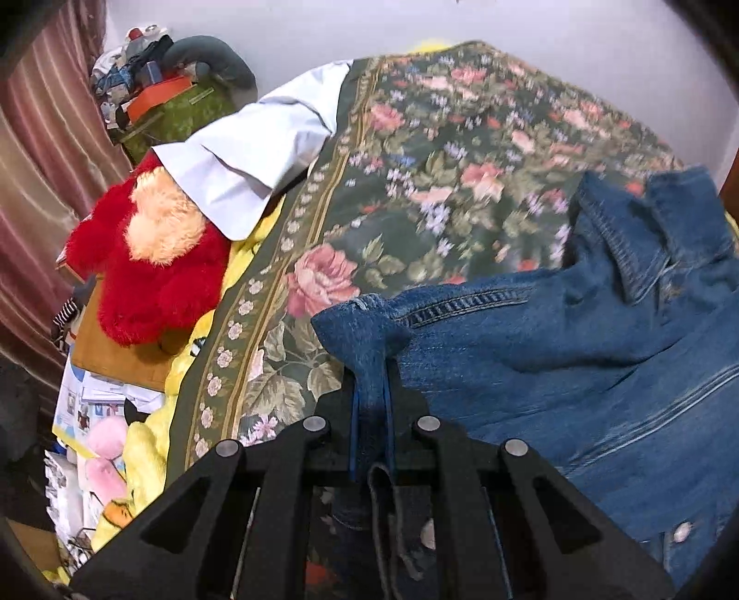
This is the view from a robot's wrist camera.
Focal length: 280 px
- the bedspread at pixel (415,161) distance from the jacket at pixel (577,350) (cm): 23.5
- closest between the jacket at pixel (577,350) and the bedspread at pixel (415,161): jacket
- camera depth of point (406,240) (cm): 19.5
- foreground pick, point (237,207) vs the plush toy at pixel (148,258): plush toy at pixel (148,258)
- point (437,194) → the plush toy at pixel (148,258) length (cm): 28.7
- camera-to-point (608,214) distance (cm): 14.2
